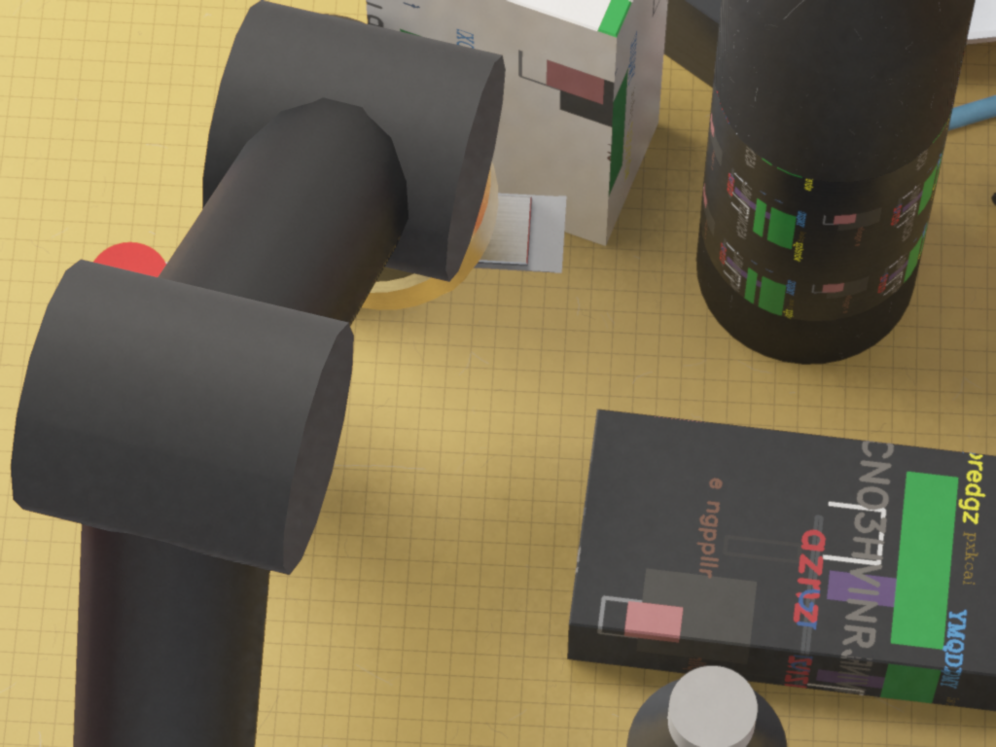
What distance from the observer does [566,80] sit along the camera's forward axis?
1.49 m

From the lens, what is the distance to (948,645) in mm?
1489

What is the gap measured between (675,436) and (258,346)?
489 mm

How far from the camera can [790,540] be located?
4.944 feet

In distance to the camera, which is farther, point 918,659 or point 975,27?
point 975,27

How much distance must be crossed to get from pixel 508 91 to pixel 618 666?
0.22m

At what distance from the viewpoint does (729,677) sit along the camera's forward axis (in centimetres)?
137.0

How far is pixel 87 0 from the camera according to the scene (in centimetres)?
164.9

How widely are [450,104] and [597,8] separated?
288 mm

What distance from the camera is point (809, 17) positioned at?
1358 millimetres

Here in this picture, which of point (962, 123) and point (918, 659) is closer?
point (918, 659)

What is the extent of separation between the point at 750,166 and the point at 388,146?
1.024ft

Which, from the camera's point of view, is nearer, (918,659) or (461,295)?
(918,659)

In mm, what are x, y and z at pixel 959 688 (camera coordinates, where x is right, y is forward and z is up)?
(173, 1500, -118)

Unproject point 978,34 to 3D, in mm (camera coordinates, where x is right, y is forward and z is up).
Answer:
(192, 1596, 135)

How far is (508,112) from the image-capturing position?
5.024 ft

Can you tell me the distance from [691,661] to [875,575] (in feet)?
0.25

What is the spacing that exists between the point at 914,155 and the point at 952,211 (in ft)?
0.56

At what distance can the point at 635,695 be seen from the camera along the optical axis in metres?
1.52

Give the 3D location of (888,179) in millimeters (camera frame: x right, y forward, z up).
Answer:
(141, 1445, 70)

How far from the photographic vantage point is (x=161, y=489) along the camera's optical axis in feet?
3.46
